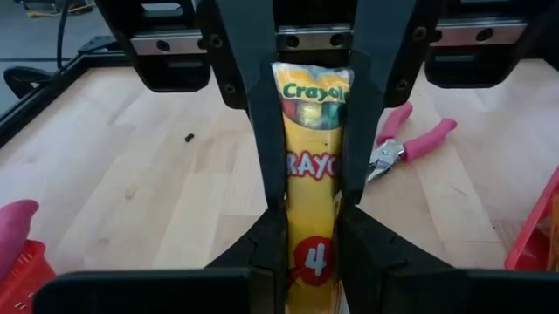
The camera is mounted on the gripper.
Give me the range from the camera to the yellow Crayola crayon pack at column 313, row 166.
A. 8.3 centimeters B. 5.4 centimeters
A
Ranking point column 473, row 166 and point column 55, row 153 by distance from the camera, which comes out farther?
A. point column 55, row 153 B. point column 473, row 166
A
What distance separates point column 444, row 121 from the camera?
A. 29.7 centimeters B. 20.9 centimeters
A
What's the camera depth reading for point column 31, row 231?
A. 81.8 centimeters B. 45.7 centimeters C. 25.6 centimeters D. 14.3 centimeters
C
Of point column 382, row 143 and point column 56, row 270, which one is farther from the camera?
A. point column 382, row 143 B. point column 56, row 270
A
What is the distance between the camera and point column 429, row 109?
A. 10.3 centimeters B. 5.6 centimeters C. 18.8 centimeters D. 34.2 centimeters
D
Point column 429, row 109 to the yellow Crayola crayon pack at column 313, row 166, how far?
A. 31.7 centimeters B. 16.1 centimeters C. 8.2 centimeters D. 62.1 centimeters
A
